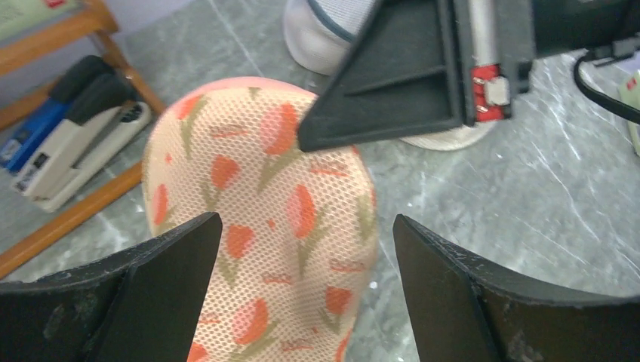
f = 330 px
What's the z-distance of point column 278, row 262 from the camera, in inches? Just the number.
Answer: 7.8
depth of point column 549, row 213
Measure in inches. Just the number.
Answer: 14.2
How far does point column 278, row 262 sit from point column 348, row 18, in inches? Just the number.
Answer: 10.8
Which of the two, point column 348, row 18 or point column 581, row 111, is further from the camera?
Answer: point column 581, row 111
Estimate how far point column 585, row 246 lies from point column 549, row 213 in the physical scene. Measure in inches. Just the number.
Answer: 1.8
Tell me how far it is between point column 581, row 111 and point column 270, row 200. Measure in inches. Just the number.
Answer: 18.0
